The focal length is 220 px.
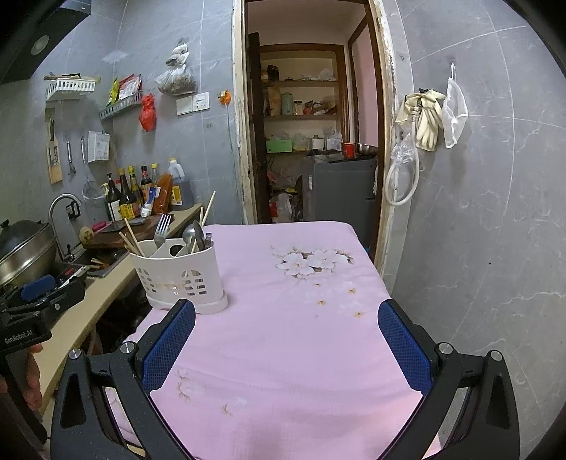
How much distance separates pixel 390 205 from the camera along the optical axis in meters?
1.01

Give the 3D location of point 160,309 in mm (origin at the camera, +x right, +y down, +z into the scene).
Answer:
(-255, 144, 378)

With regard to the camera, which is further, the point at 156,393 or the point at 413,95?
the point at 413,95

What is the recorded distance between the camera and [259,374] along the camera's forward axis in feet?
0.84

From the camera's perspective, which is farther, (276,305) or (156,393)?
(276,305)

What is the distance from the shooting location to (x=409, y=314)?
990mm

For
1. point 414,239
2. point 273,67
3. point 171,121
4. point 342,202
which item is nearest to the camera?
point 171,121

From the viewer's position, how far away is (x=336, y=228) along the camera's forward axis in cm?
66.7

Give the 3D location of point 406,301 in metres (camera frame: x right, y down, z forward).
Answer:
(0.675, 0.346, 1.034)

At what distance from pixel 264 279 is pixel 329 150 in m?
1.84

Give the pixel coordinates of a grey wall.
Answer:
(478, 230)

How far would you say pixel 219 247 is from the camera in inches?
23.60

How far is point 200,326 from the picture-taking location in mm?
344

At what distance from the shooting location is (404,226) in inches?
41.11

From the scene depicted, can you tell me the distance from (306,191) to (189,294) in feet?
4.57

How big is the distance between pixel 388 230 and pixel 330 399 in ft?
3.34

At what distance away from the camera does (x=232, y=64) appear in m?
0.74

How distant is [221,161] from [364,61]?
1487mm
